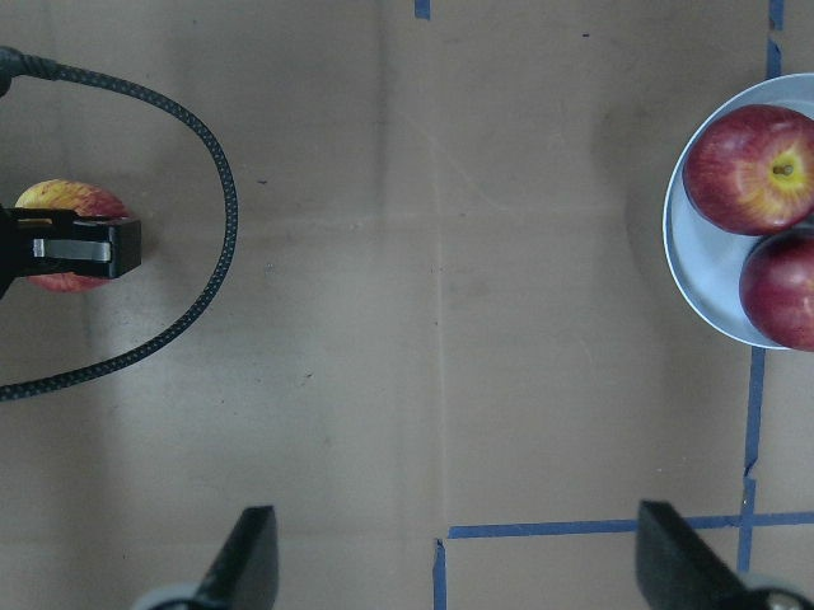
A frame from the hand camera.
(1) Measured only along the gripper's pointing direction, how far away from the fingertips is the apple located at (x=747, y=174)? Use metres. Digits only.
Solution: 0.190
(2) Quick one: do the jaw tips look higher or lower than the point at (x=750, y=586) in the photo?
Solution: higher
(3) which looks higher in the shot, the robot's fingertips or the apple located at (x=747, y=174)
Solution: the apple located at (x=747, y=174)
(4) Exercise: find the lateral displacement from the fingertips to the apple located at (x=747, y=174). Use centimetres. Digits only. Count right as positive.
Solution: 18.2
